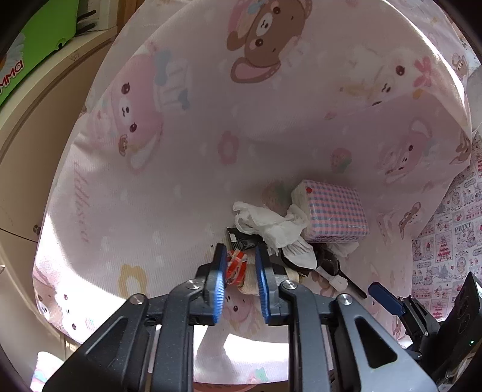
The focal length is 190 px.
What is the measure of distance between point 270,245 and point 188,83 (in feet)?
0.43

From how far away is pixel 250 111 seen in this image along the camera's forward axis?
0.13 metres

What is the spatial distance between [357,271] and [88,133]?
0.986ft

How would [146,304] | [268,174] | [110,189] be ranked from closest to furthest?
[146,304]
[110,189]
[268,174]

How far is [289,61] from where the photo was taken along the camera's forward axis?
0.10 meters

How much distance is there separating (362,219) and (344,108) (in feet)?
0.35

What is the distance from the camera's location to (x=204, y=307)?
0.07 m

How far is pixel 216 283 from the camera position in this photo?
3.21 inches

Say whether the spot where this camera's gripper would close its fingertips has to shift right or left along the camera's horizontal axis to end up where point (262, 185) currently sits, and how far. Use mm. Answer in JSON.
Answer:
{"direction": "right", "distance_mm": 21}

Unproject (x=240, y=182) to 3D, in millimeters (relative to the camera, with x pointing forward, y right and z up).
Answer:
(160, 0, 17)

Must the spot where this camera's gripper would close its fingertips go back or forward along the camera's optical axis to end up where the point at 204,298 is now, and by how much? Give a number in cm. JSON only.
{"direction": "back", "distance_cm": 5.7}

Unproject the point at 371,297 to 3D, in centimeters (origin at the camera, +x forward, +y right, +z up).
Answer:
(18.3, 18.3, -13.3)

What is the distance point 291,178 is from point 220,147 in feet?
0.25

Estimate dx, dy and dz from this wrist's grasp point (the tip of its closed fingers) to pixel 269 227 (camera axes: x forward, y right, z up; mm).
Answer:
(4, 22, 16)

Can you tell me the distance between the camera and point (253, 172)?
0.16 meters

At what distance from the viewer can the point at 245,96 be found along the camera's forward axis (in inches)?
4.80

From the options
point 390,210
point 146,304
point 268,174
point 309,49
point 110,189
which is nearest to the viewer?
point 146,304

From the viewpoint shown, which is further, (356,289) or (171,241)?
(356,289)

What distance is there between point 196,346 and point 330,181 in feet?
0.66

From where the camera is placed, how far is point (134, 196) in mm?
121

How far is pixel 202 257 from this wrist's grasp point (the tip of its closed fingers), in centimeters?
3.0

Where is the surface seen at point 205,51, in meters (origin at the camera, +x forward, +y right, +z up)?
(0.086, -0.021, 0.093)

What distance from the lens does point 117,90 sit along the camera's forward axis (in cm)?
7.8

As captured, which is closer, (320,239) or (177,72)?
(177,72)

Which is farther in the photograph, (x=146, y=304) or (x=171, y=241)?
(x=171, y=241)

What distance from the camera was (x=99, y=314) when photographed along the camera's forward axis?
0.09 m

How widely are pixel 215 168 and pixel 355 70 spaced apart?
129mm
